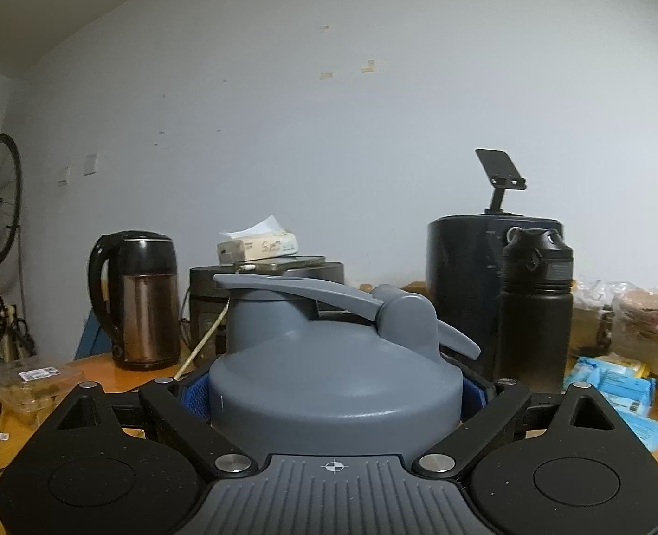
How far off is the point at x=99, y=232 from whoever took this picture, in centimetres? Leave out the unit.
120.5
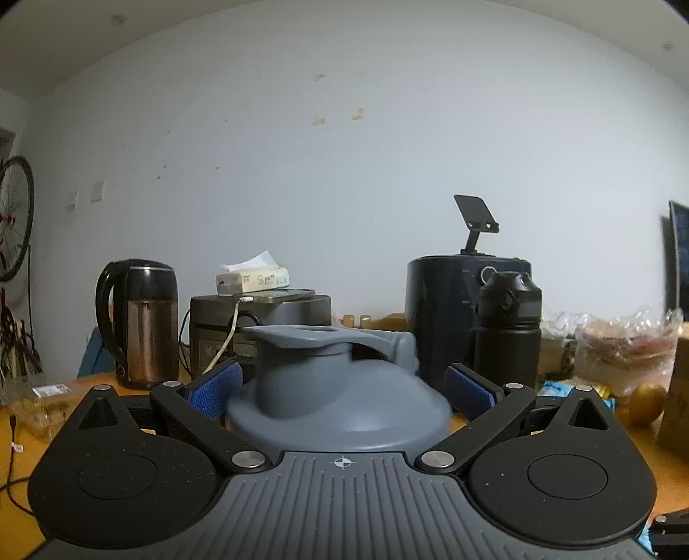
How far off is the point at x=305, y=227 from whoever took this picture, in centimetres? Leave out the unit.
102.6
